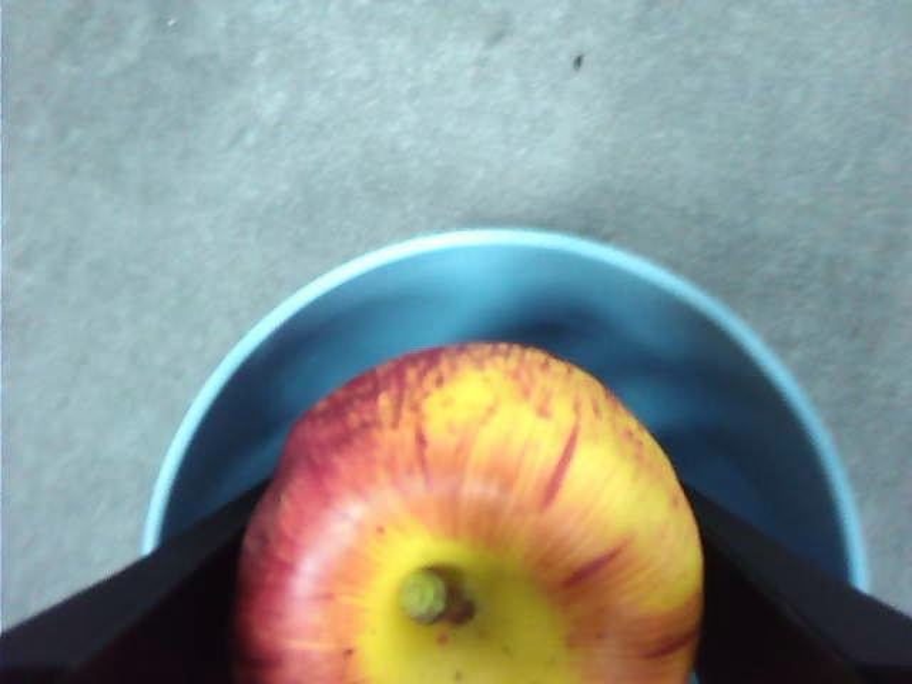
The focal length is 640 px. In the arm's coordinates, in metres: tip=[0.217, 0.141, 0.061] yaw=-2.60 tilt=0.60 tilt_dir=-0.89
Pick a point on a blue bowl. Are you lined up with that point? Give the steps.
Blue bowl: at (499, 285)
Going straight down, the gripper lands at: (472, 494)
Error right in the image ~ 0.005 m
Error up in the image ~ 0.041 m
Image right, in the arm's axes = (cos(yaw), sin(yaw)) = (cos(-2.60), sin(-2.60)) = (-0.857, -0.516)
Image up, in the arm's axes = (-sin(yaw), cos(yaw)) = (0.516, -0.857)
Move = error right * image right + error up * image up = 0.005 * (-0.857, -0.516) + 0.041 * (0.516, -0.857) = (0.017, -0.038) m
Goal = tip + move = (0.217, 0.141) + (0.017, -0.038) = (0.234, 0.103) m
Distance to move = sqrt(0.017**2 + (-0.038)**2) = 0.042 m
Lined up (within 0.02 m)? 0.042 >= 0.02, so no
